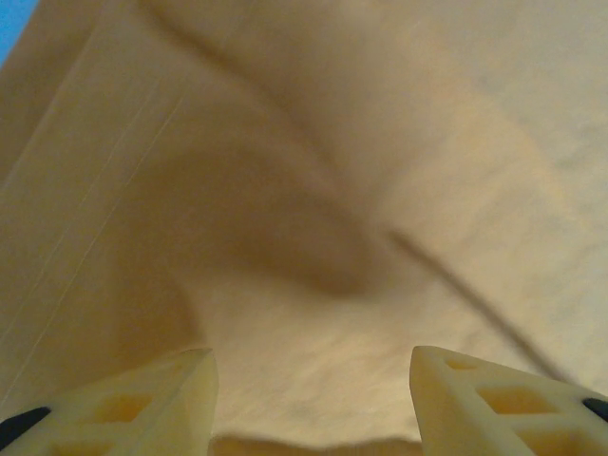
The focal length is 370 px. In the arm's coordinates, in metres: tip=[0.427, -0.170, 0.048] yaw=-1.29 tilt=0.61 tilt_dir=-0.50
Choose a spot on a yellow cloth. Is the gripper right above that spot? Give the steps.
Yellow cloth: pixel (311, 189)
Where the gripper would land: (277, 335)
Error right in the image: about 0.011 m
Error up in the image: about 0.046 m
Image right, in the arm's axes = (cos(yaw), sin(yaw)) = (cos(-1.29), sin(-1.29)) = (0.277, -0.961)
Image up, in the arm's axes = (-sin(yaw), cos(yaw)) = (0.961, 0.277)
Move = error right * image right + error up * image up = 0.011 * (0.277, -0.961) + 0.046 * (0.961, 0.277) = (0.047, 0.002) m
Target = tip + move = (0.427, -0.170) + (0.047, 0.002) = (0.474, -0.168) m
Distance to move = sqrt(0.047^2 + 0.002^2) = 0.047 m
Lined up (within 0.02 m)? 0.047 >= 0.02, so no
